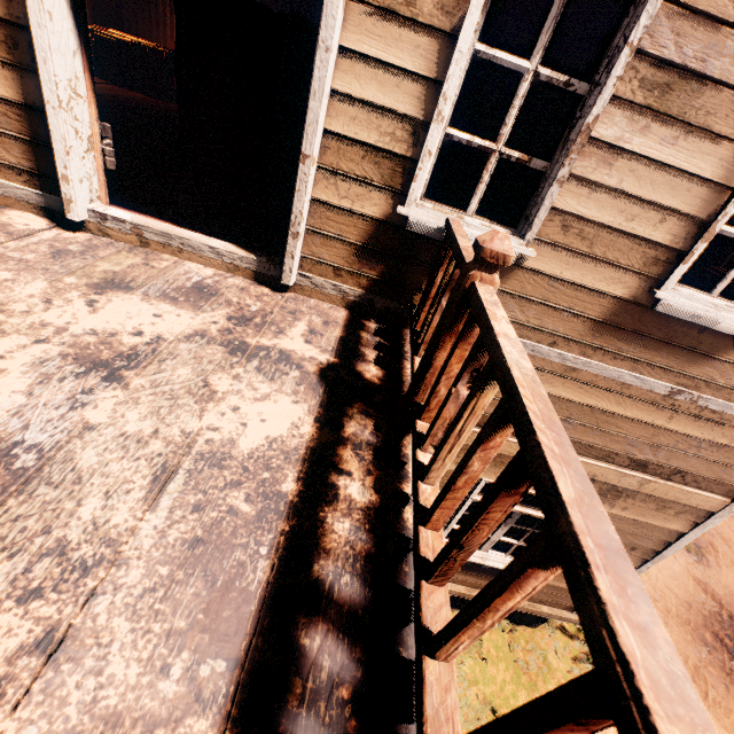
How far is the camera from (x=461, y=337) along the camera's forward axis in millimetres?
1568

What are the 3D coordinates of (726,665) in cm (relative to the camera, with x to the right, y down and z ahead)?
(662, 550, 676)

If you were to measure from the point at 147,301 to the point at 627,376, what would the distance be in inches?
151

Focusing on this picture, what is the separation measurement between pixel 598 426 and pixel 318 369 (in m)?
2.88

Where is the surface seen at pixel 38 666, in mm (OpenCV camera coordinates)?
(-866, 790, 967)

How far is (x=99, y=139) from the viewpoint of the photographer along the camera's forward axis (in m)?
2.71

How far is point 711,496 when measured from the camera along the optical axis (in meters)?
3.95

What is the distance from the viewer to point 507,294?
9.54ft

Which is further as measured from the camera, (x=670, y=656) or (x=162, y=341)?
(x=162, y=341)

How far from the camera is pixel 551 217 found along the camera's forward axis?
2.56 metres

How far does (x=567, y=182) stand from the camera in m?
2.44

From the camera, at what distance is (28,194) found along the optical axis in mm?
2779

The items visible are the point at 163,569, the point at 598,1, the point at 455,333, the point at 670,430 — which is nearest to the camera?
the point at 163,569

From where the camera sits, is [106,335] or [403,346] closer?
[106,335]

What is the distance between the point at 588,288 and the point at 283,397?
7.96ft

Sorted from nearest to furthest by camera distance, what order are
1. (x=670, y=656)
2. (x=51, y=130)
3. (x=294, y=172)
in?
(x=670, y=656)
(x=51, y=130)
(x=294, y=172)

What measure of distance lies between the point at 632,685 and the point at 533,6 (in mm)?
10990

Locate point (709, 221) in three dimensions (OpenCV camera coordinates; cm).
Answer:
(232, -98, 248)

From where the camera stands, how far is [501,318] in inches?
51.9

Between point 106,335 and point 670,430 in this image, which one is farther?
point 670,430

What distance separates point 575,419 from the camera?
3.53 m

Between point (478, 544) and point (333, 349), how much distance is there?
171 centimetres

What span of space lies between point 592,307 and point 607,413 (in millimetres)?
1184
